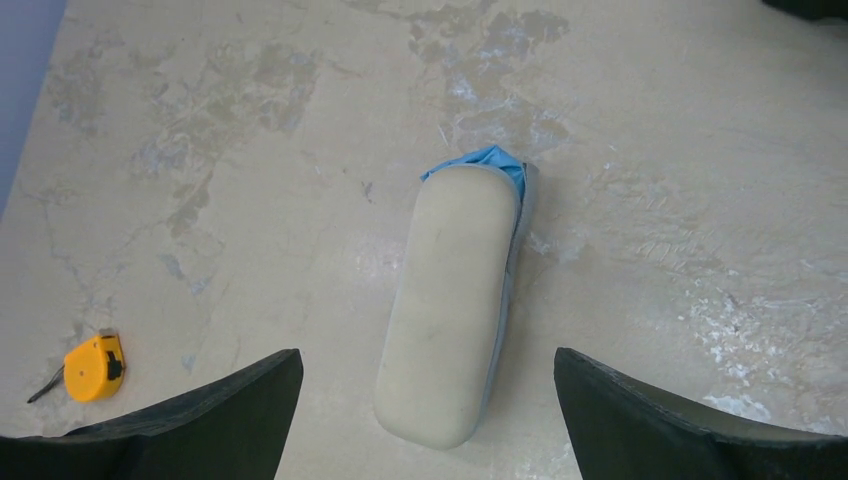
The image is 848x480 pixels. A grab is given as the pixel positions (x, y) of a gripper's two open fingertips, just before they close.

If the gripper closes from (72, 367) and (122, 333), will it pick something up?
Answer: Yes

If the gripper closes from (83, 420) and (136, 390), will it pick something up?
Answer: No

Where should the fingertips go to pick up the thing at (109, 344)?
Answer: [[97, 325], [105, 414]]

